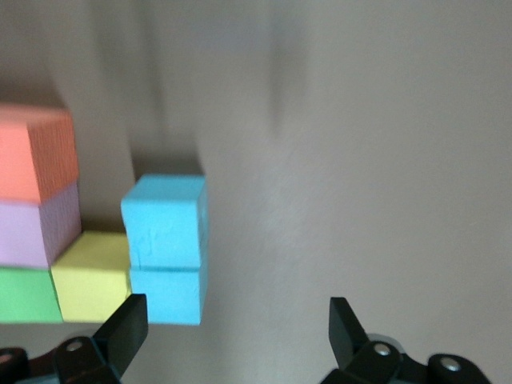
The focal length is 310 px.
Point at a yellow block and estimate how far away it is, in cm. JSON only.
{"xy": [91, 280], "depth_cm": 25.9}
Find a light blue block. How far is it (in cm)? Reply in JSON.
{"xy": [164, 210], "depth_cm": 23.3}
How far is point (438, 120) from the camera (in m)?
0.272
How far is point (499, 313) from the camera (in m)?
0.362
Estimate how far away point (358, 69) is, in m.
0.254
